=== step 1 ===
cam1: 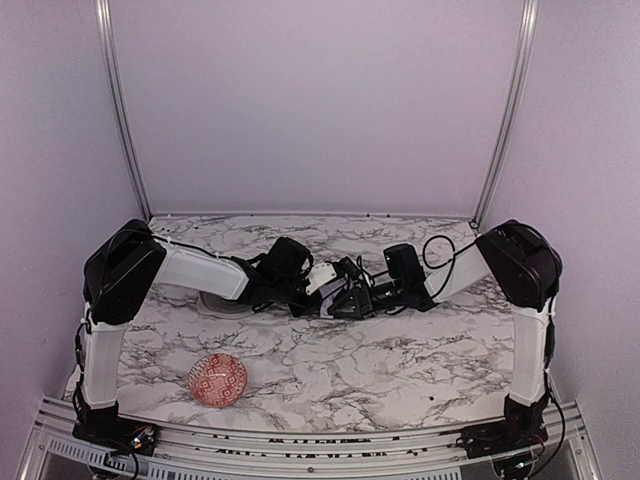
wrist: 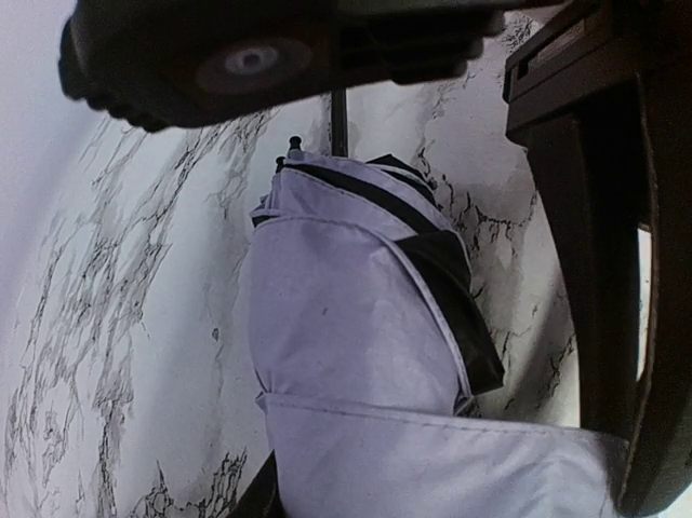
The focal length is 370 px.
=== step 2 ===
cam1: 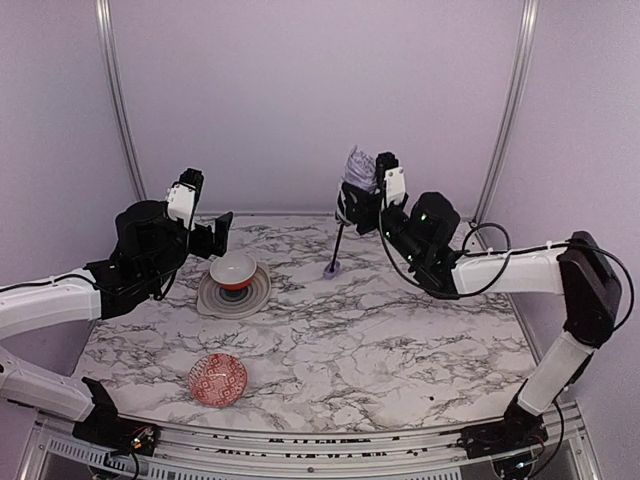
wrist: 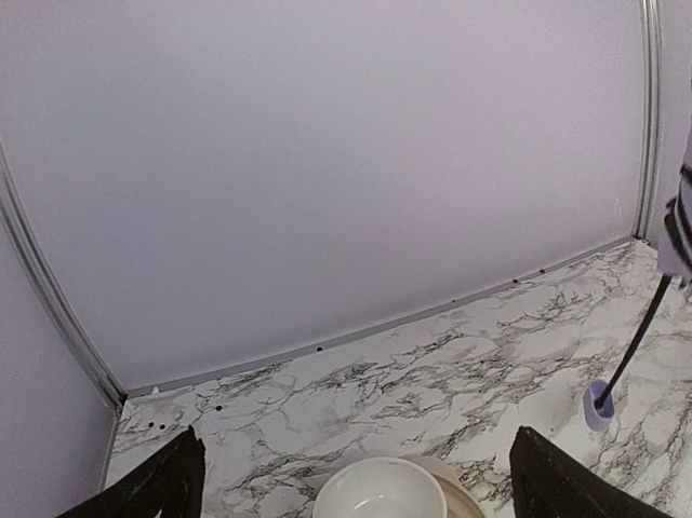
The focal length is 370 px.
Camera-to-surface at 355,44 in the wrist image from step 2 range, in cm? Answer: 42.9
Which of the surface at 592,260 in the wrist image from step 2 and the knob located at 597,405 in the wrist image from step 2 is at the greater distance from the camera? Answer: surface at 592,260 in the wrist image from step 2
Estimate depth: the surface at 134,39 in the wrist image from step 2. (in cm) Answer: 35.2
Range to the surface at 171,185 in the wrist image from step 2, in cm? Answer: 45.1
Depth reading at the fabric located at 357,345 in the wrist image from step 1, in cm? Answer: 7.2
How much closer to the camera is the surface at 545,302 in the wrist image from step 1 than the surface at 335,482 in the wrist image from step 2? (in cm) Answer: 18.8
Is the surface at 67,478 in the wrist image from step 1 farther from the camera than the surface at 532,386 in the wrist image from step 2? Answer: No
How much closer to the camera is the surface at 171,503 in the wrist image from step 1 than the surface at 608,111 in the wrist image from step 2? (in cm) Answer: 42.3
